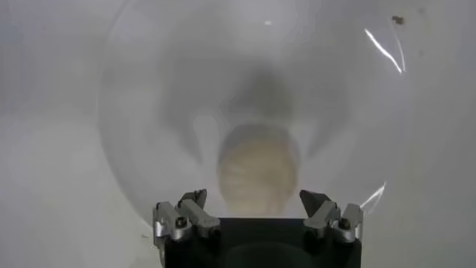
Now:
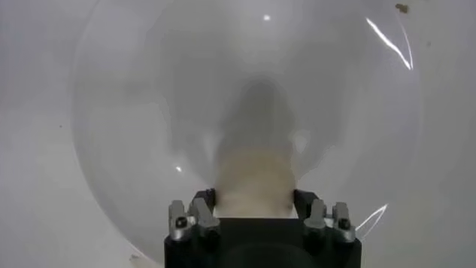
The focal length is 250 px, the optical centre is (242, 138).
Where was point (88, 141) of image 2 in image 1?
[108, 128]
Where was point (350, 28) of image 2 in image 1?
[349, 36]
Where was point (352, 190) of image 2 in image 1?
[345, 185]
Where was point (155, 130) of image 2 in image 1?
[168, 121]
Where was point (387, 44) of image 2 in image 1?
[382, 52]
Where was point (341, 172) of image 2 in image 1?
[336, 168]
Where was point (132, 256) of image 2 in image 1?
[142, 236]
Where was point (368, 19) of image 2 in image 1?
[365, 28]
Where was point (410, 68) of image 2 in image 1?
[401, 73]
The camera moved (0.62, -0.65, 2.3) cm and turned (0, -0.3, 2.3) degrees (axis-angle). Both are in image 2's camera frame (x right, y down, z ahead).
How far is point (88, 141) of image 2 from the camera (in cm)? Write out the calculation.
Match in image 1: (108, 128)
Lens distortion: small
With the camera's turn undone = (108, 128) rotated by (0, 0.3, -2.3) degrees = (109, 133)
Shift in x = 109 - 88 = 21 px
Pixels from centre = 109 - 242 = -133 px
Depth = (focal length * move right - pixels from centre * move ahead) / shift = (250 * 0.62 - (-133) * 2.3) / 21 = (155 - (-305.9)) / 21 = 460.9 / 21 = 21.9 cm
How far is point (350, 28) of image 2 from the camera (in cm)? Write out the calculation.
Match in image 1: (349, 36)
Lens distortion: small
With the camera's turn undone = (349, 36) rotated by (0, 0.3, -2.3) degrees = (346, 32)
Shift in x = 346 - 350 = -4 px, too small to triangulate
Depth ≈ 24.0 cm
